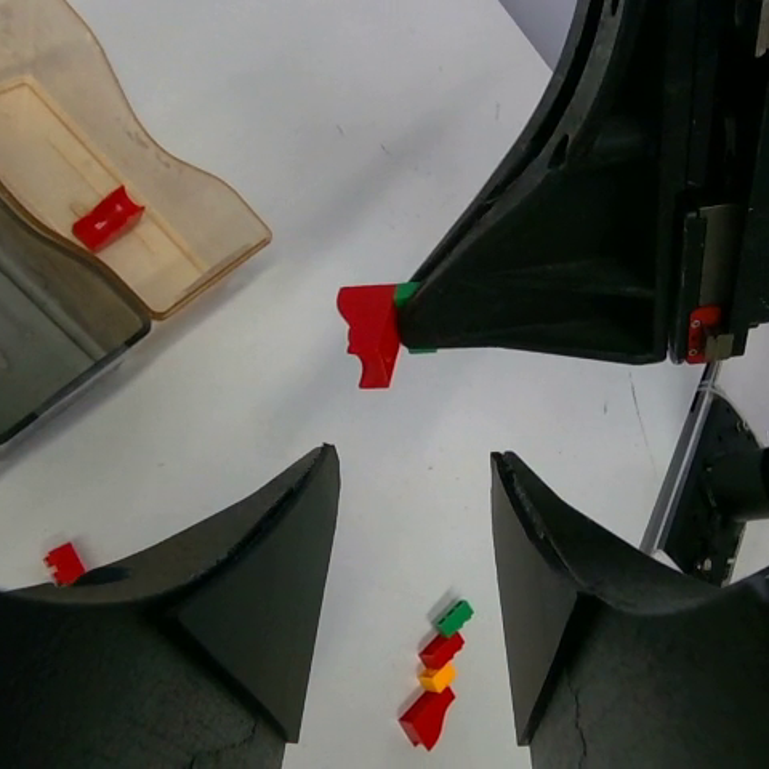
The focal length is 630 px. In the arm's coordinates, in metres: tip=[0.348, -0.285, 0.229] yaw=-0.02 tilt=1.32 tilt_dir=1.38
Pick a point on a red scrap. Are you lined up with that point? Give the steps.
Red scrap: at (366, 305)
Spot straight below the gripper: (187, 555)
Gap right in the picture ~ 0.001 m
Gap up in the picture ~ 0.057 m
Picture right, in the arm's axes = (cos(yaw), sin(yaw)) = (cos(-0.02), sin(-0.02)) = (1.000, -0.020)
Picture up, in the arm's axes = (-sin(yaw), cos(yaw)) = (0.020, 1.000)
Move = gap right * picture right + gap up * picture up = 0.001 * (1.000, -0.020) + 0.057 * (0.020, 1.000) = (0.002, 0.057) m
New position = tip + move = (0.348, -0.285) + (0.002, 0.057) = (0.350, -0.228) m
Distance to move = sqrt(0.002**2 + 0.057**2) = 0.057 m
Lined up (within 0.02 m)? 0.057 >= 0.02, so no
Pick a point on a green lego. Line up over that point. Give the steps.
Green lego: at (455, 617)
Spot straight below the gripper: (187, 555)
Gap right in the picture ~ 0.161 m
Gap up in the picture ~ -0.025 m
Picture right, in the arm's axes = (cos(yaw), sin(yaw)) = (cos(-0.02), sin(-0.02)) = (1.000, -0.020)
Picture up, in the arm's axes = (-sin(yaw), cos(yaw)) = (0.020, 1.000)
Move = gap right * picture right + gap up * picture up = 0.161 * (1.000, -0.020) + (-0.025) * (0.020, 1.000) = (0.161, -0.028) m
New position = tip + move = (0.348, -0.285) + (0.161, -0.028) = (0.509, -0.313) m
Distance to move = sqrt(0.161**2 + (-0.028)**2) = 0.163 m
Lined up before the move (within 0.02 m)? 0.163 >= 0.02, so no
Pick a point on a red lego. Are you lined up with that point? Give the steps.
Red lego: at (423, 720)
Spot straight below the gripper: (187, 555)
Gap right in the picture ~ 0.141 m
Gap up in the picture ~ -0.081 m
Picture right, in the arm's axes = (cos(yaw), sin(yaw)) = (cos(-0.02), sin(-0.02)) = (1.000, -0.020)
Picture up, in the arm's axes = (-sin(yaw), cos(yaw)) = (0.020, 1.000)
Move = gap right * picture right + gap up * picture up = 0.141 * (1.000, -0.020) + (-0.081) * (0.020, 1.000) = (0.139, -0.084) m
New position = tip + move = (0.348, -0.285) + (0.139, -0.084) = (0.487, -0.369) m
Distance to move = sqrt(0.139**2 + (-0.084)**2) = 0.162 m
Lined up (within 0.02 m)? 0.162 >= 0.02, so no
